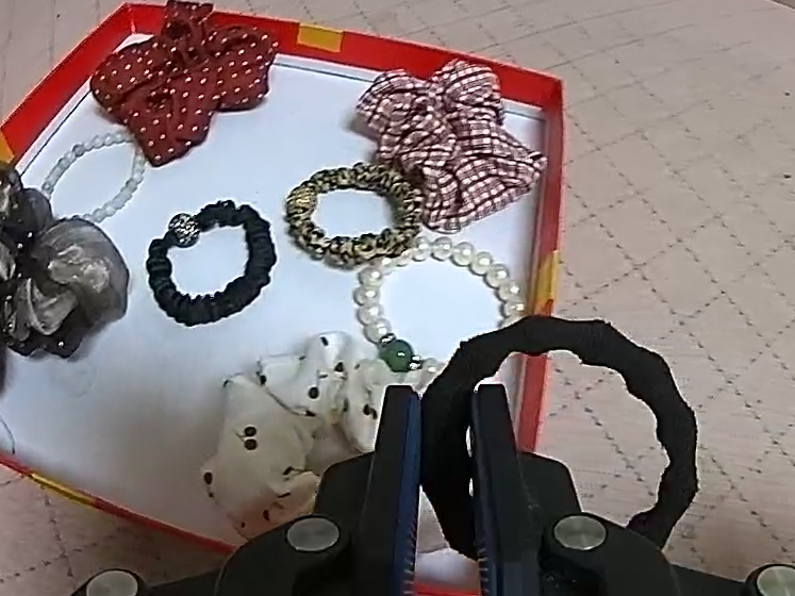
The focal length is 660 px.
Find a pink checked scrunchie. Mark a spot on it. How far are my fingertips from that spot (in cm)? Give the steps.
Where the fingertips would meet: pixel (445, 407), depth ≈ 13.1 cm
Pink checked scrunchie: pixel (442, 127), depth ≈ 28.9 cm
Forward = object depth - fingertip depth = 28.9 - 13.1 = 15.8 cm
Right of the fingertips ≈ -0.2 cm
Down from the fingertips ≈ -8.3 cm
Total distance = sqrt(forward^2 + right^2 + down^2) = sqrt(15.8^2 + (-0.2)^2 + (-8.3)^2) = 17.8 cm
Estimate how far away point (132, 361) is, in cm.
22.3
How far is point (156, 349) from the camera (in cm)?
22.7
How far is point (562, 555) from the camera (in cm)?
7.3
